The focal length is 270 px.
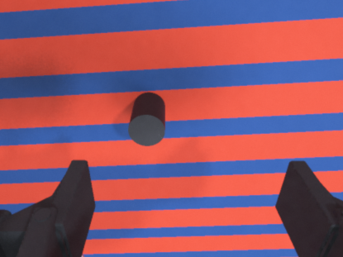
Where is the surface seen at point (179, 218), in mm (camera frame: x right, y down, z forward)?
(6, 71, 213)

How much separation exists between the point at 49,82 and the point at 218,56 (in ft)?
0.313

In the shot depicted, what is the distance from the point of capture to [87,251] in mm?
234

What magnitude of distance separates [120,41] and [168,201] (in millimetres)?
120

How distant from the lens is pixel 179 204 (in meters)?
0.204

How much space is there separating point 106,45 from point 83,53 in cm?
1.3

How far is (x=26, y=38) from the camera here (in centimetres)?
13.9

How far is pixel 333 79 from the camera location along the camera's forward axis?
6.07 inches

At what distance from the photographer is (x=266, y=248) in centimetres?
23.4

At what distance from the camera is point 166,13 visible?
134mm

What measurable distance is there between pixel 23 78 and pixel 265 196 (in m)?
0.178

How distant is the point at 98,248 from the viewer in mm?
232

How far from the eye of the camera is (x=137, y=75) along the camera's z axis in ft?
0.494

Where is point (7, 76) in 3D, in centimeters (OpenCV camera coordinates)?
(-9.2, -2.9, 14.9)

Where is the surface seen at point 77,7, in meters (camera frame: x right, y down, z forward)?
(-0.046, -0.059, 0.132)

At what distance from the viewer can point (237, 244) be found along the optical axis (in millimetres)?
230
